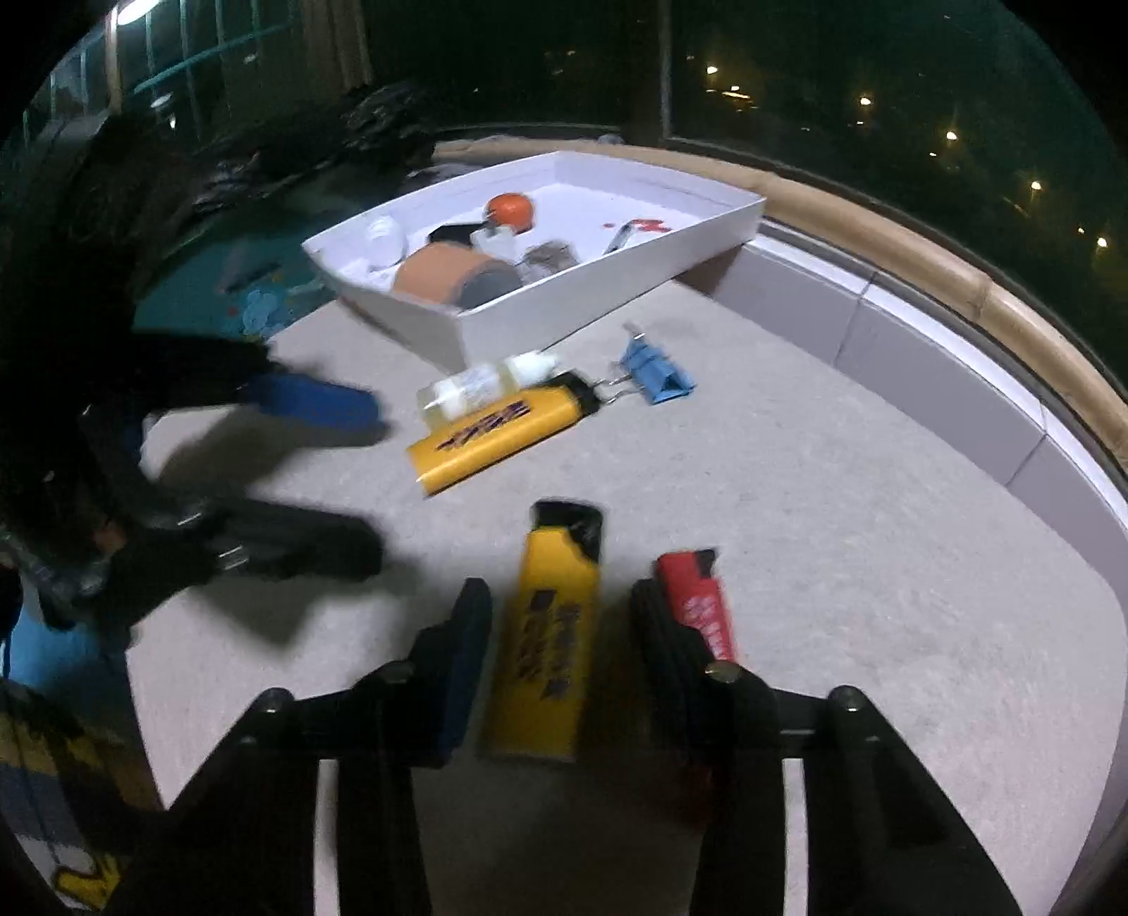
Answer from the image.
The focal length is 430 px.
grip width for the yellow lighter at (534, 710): 2 centimeters
